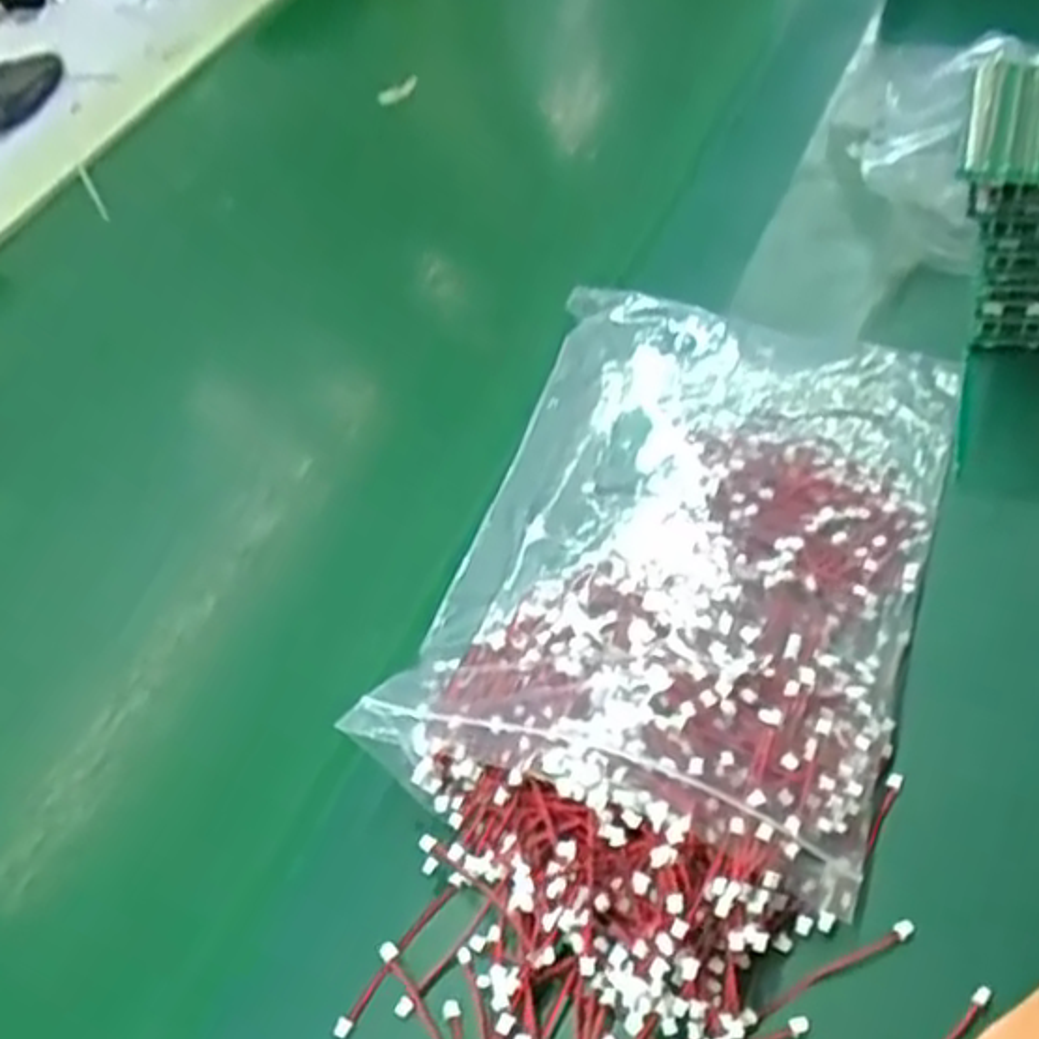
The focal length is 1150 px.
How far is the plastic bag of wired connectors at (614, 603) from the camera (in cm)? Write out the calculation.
Edges: (948, 363), (808, 913)
True size ≈ 20.5 cm
Size in the image = sqrt((948 - 808)^2 + (913 - 363)^2) = 568 px
Depth = focal length * true size / size in the image = 1150 * 20.5 / 568 = 41.5 cm
